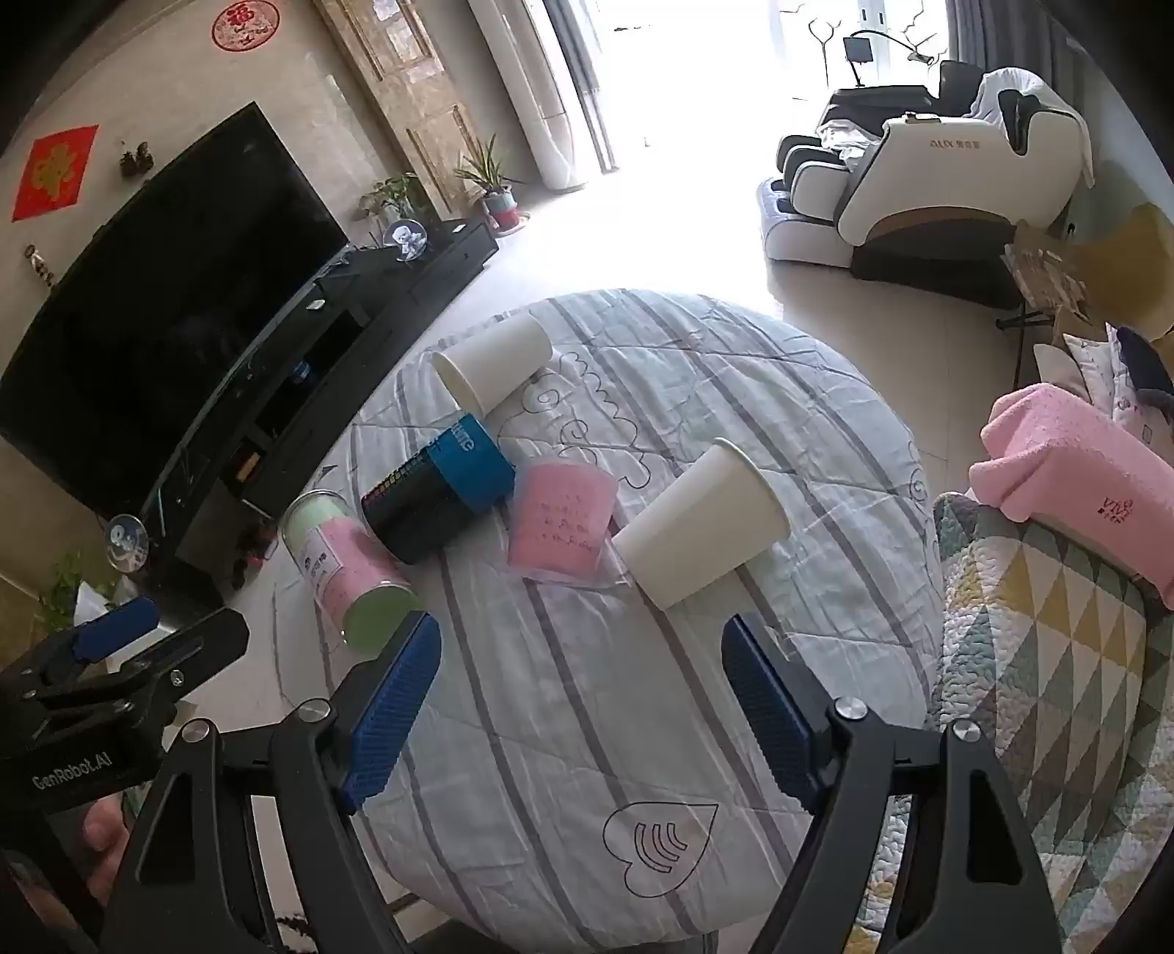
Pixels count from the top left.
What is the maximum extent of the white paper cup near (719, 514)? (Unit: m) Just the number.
0.087
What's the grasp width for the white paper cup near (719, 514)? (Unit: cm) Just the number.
5.9
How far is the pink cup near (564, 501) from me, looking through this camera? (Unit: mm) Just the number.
264
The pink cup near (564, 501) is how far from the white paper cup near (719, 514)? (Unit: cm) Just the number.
8.9
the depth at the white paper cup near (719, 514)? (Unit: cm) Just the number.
23.2
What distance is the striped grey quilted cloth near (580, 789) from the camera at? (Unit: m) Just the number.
0.227
